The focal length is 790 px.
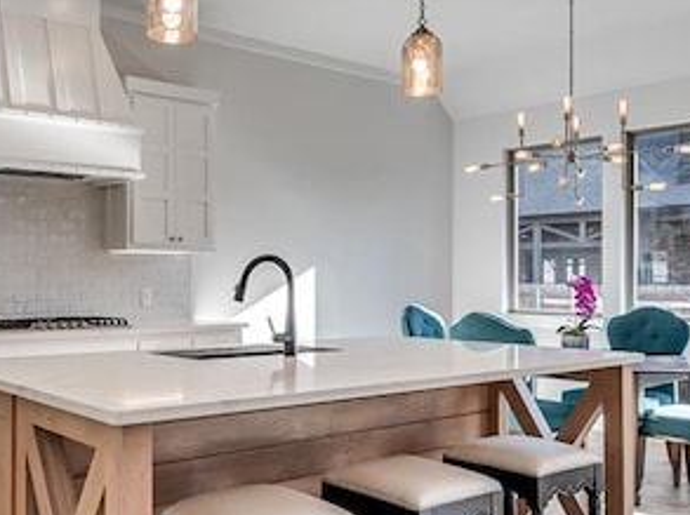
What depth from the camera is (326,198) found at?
21.2 feet

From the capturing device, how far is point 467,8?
5.51 meters

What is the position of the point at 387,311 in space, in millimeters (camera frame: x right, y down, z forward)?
(322, 467, 6956)

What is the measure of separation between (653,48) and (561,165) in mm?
1171

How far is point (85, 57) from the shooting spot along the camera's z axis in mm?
4418

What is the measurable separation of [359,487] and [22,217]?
120 inches

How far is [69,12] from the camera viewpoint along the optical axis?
442 cm

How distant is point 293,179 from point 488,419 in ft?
10.5

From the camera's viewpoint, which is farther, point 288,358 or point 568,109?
point 568,109

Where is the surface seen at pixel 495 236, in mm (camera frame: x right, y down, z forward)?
(1275, -181, 7407)

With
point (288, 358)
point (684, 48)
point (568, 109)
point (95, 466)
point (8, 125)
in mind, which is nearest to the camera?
point (95, 466)

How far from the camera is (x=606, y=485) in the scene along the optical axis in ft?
10.9

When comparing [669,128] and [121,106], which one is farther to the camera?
[669,128]

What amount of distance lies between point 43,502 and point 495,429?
2.01 metres

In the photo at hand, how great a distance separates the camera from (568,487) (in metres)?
2.83

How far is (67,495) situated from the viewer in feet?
6.63

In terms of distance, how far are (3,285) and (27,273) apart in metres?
0.17

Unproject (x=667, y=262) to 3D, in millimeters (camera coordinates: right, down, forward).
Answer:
(2337, 44, 6483)

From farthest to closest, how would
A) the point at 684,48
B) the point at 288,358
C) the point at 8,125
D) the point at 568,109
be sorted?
1. the point at 684,48
2. the point at 568,109
3. the point at 8,125
4. the point at 288,358

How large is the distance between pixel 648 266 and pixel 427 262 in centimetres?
174

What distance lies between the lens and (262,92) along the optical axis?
237 inches

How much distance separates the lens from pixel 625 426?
329 cm

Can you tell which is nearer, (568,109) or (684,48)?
(568,109)
